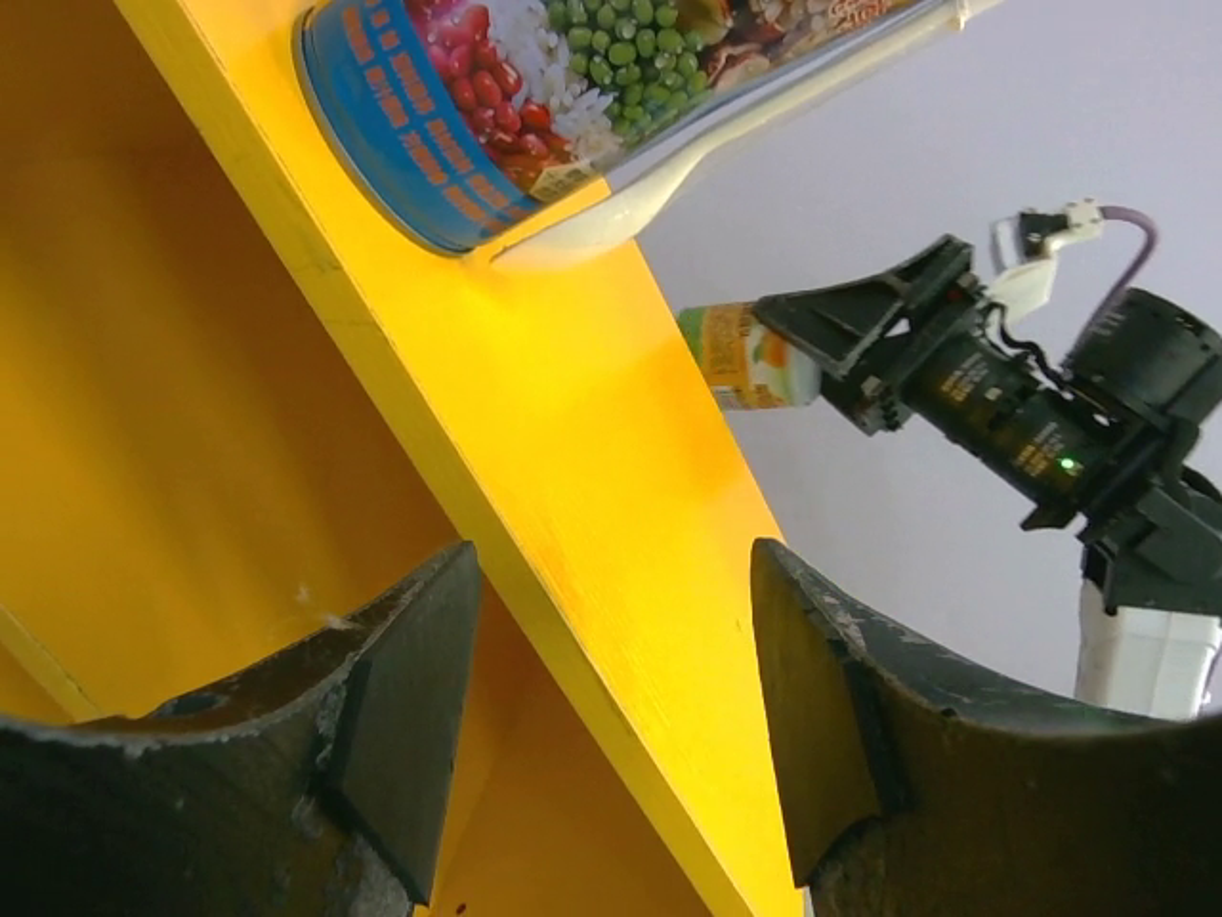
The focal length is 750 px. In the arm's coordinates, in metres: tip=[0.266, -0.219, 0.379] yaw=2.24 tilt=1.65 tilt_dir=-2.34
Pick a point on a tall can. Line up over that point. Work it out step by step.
Tall can: pixel (468, 113)
Going straight down, the gripper lands at: (66, 775)
Gap right in the picture ≈ -0.071 m, after correcting for the viewing angle (in raw pixels, the point is right of the landing spot)
Gap up in the picture ≈ 0.062 m
Picture right, in the arm's axes = (cos(yaw), sin(yaw)) = (cos(2.24), sin(2.24)) = (-0.620, 0.784)
Picture up, in the arm's axes = (-sin(yaw), cos(yaw)) = (-0.784, -0.620)
Move = gap right × picture right + gap up × picture up = -0.071 × (-0.620, 0.784) + 0.062 × (-0.784, -0.620) = (-0.005, -0.094) m
Goal = tip + move = (0.266, -0.219) + (-0.005, -0.094) = (0.261, -0.313) m
Length of the move = √((-0.005)² + (-0.094)²) = 0.094 m
Already lined up (within 0.02 m)? 0.094 ≥ 0.02, so no
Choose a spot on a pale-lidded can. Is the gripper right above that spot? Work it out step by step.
Pale-lidded can: pixel (753, 367)
Going straight down, the gripper lands at: (66, 775)
Gap right in the picture ≈ 0.183 m
Gap up in the picture ≈ 0.295 m
Picture right, in the arm's axes = (cos(yaw), sin(yaw)) = (cos(2.24), sin(2.24)) = (-0.620, 0.784)
Picture up, in the arm's axes = (-sin(yaw), cos(yaw)) = (-0.784, -0.620)
Move = gap right × picture right + gap up × picture up = 0.183 × (-0.620, 0.784) + 0.295 × (-0.784, -0.620) = (-0.345, -0.039) m
Goal = tip + move = (0.266, -0.219) + (-0.345, -0.039) = (-0.079, -0.258) m
Length of the move = √((-0.345)² + (-0.039)²) = 0.347 m
Lined up (within 0.02 m)? 0.347 ≥ 0.02, so no
